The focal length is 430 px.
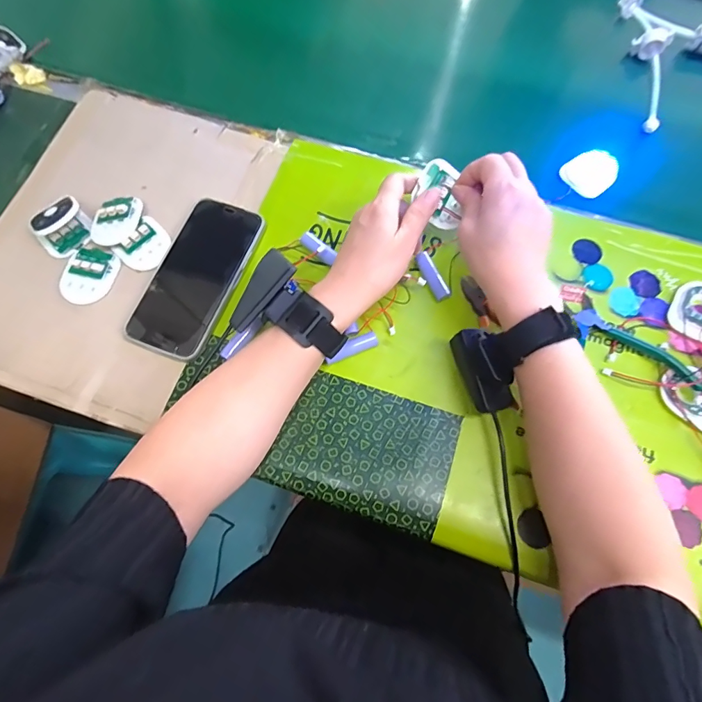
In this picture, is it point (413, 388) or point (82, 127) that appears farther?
point (82, 127)

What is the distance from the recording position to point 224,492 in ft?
1.08

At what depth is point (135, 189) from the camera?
1.491ft

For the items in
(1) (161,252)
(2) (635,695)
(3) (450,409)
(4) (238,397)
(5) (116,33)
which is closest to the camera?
(2) (635,695)

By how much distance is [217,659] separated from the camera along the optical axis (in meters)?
0.22

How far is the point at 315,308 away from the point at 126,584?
214 mm

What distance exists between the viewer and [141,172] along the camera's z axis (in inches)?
18.24

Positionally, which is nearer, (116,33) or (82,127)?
(82,127)

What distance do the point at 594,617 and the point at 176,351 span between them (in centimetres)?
36.3

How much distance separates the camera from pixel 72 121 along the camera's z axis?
0.49m

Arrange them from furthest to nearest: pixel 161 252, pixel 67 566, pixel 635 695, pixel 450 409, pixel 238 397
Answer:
1. pixel 161 252
2. pixel 450 409
3. pixel 238 397
4. pixel 67 566
5. pixel 635 695

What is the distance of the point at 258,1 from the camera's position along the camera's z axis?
0.89 metres

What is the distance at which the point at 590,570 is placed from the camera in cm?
28.1

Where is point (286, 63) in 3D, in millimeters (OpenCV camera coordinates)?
(-151, -668, 1006)

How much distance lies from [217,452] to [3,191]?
15.14 inches

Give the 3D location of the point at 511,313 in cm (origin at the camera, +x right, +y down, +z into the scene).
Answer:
(12.0, -2.8, 32.3)

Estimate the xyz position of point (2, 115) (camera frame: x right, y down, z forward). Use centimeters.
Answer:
(-39.9, -27.0, 49.5)

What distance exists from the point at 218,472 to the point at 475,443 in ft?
0.69

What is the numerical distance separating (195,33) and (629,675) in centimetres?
121.9

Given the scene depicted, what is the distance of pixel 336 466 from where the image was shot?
14.22 inches

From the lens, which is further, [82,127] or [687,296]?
[82,127]

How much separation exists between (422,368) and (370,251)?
0.382ft

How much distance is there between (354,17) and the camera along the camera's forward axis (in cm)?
90.8
